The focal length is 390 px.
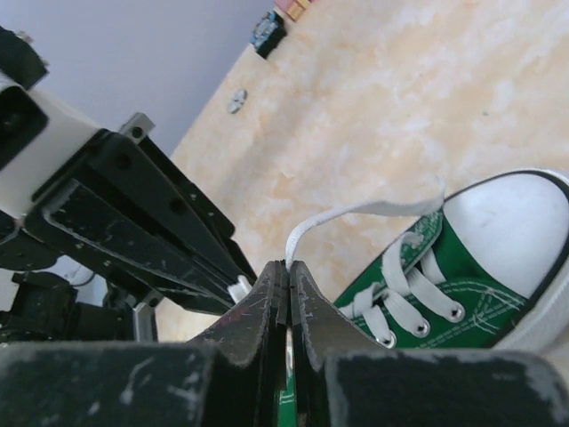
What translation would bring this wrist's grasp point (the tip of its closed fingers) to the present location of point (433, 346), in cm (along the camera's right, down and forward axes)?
(6.8, 4.1, 2.7)

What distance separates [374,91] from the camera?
0.349 metres

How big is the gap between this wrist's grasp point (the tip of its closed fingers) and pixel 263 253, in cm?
23.0

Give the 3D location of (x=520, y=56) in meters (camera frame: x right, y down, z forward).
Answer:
(0.159, -0.106, 0.251)

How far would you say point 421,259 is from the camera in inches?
7.88

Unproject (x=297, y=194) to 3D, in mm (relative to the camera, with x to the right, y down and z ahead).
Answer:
(13, -19, 375)

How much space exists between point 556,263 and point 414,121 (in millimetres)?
168

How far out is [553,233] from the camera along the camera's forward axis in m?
0.163

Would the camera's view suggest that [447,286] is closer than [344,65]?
Yes

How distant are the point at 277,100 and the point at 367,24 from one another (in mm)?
136

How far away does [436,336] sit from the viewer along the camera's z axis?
0.175 m

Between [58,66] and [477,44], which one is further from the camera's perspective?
[58,66]

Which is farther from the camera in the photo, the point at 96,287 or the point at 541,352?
the point at 96,287

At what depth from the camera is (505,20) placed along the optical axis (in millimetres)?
271

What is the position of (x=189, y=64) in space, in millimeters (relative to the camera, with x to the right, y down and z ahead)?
(-161, -253, 660)

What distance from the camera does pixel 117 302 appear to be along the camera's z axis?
561 millimetres

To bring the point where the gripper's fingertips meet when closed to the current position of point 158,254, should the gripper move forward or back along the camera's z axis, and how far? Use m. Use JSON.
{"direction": "forward", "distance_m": 0.039}

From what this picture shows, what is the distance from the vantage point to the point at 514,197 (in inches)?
7.03

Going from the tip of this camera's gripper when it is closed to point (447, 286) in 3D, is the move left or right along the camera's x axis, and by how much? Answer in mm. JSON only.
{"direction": "right", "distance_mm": 75}

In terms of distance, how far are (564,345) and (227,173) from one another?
1.318ft

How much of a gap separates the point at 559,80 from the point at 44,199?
0.290 metres

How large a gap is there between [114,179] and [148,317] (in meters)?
0.366

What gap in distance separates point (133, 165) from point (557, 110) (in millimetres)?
239

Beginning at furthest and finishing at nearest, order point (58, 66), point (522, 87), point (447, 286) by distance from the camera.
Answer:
point (58, 66) → point (522, 87) → point (447, 286)

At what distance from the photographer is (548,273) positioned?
0.529 ft

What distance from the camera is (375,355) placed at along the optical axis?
0.033 m

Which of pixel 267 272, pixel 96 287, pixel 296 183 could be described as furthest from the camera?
pixel 96 287
